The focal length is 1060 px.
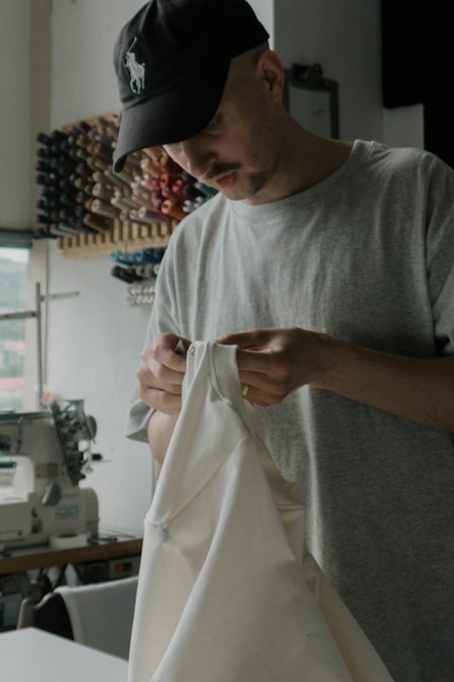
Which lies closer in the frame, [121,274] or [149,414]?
[149,414]

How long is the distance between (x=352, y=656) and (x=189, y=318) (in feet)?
2.19

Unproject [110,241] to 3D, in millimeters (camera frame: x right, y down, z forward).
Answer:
(-416, -358, 3778)

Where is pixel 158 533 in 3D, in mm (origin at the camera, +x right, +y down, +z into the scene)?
(-68, 190, 1080)

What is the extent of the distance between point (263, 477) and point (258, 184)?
50 centimetres

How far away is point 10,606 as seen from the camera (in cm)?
315

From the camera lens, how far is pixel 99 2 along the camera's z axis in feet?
13.2

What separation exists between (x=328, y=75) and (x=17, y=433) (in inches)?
57.0

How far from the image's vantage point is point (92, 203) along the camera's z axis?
373 centimetres

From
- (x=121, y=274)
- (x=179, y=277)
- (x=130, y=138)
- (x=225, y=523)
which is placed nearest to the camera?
(x=225, y=523)

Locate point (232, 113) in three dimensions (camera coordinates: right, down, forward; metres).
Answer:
(0.01, -0.29, 1.35)

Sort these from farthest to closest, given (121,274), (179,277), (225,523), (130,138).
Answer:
(121,274) → (179,277) → (130,138) → (225,523)

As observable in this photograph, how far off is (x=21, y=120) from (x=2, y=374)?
104 centimetres

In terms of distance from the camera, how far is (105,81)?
13.0 feet

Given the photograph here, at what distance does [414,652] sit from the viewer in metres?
1.30

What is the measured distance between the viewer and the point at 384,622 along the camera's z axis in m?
1.30

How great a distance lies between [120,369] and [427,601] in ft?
8.78

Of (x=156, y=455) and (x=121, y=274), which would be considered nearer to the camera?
(x=156, y=455)

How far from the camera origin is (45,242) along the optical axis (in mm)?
4326

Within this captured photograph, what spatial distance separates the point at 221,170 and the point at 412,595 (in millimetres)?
593

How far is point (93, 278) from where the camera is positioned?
4.04m

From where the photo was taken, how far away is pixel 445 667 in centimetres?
130

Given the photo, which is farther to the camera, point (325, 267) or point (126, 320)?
point (126, 320)
